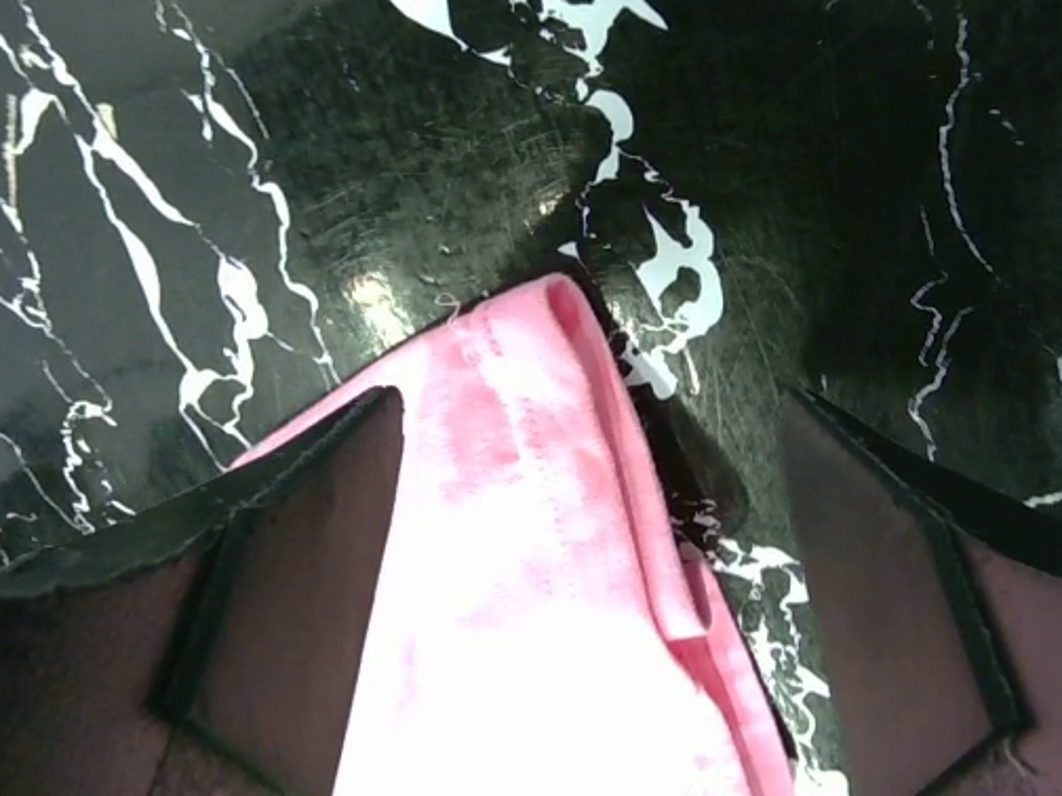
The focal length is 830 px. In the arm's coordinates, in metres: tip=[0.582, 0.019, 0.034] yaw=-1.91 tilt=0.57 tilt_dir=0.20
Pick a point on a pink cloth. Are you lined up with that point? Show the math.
Pink cloth: pixel (548, 653)
Spot straight below the gripper: (612, 367)
Offset right in the image ~ -0.012 m
Offset up in the image ~ -0.068 m
Image right, in the arm's axes = (cos(yaw), sin(yaw)) = (cos(-1.91), sin(-1.91)) = (-0.333, -0.943)
Image up, in the arm's axes = (-sin(yaw), cos(yaw)) = (0.943, -0.333)
Move = offset right * image right + offset up * image up = -0.012 * (-0.333, -0.943) + (-0.068) * (0.943, -0.333) = (-0.060, 0.034) m
New position = tip + move = (0.582, 0.019) + (-0.060, 0.034) = (0.522, 0.053) m
Distance to move = sqrt((-0.060)**2 + 0.034**2) = 0.069 m
Lined up (within 0.02 m)? 0.069 >= 0.02, so no
